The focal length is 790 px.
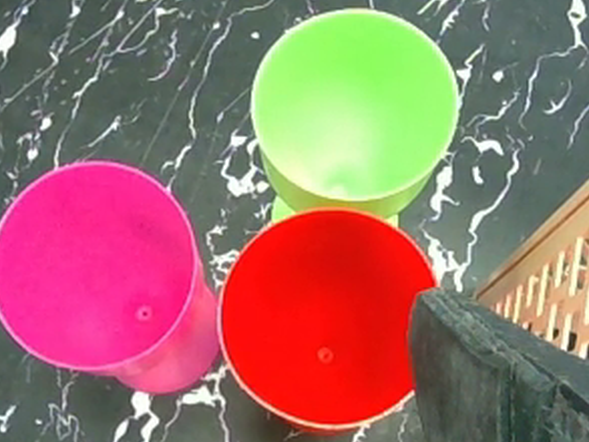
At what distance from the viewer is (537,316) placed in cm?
31.9

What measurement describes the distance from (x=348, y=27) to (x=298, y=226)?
3.46 inches

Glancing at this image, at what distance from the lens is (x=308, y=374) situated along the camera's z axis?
40.0cm

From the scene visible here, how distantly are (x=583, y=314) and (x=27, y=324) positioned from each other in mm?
206

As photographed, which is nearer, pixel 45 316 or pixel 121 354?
pixel 45 316

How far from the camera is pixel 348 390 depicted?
0.386 meters

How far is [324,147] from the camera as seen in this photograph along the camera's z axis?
1.131 ft

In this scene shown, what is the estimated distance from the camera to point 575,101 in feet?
1.630

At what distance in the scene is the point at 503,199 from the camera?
1.573ft

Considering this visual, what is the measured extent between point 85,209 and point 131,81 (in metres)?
0.186

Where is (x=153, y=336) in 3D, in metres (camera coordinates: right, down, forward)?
(-0.075, 0.061, 0.413)

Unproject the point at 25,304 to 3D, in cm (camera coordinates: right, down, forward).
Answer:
(-11.1, 3.4, 31.7)

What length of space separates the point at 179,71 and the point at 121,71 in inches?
1.50

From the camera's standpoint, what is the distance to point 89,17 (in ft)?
1.692

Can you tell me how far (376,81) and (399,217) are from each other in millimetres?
146

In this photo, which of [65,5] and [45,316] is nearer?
[45,316]

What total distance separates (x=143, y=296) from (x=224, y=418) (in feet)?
0.291

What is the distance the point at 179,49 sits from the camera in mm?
508

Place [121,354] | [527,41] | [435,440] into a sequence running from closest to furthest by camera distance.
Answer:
[435,440] → [121,354] → [527,41]

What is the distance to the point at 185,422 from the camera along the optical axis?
1.454 ft

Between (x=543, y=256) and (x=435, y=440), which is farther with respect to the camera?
(x=543, y=256)

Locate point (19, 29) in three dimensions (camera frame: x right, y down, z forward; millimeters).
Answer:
(-185, -129, 514)

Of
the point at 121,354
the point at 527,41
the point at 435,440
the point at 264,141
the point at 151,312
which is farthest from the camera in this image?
the point at 527,41
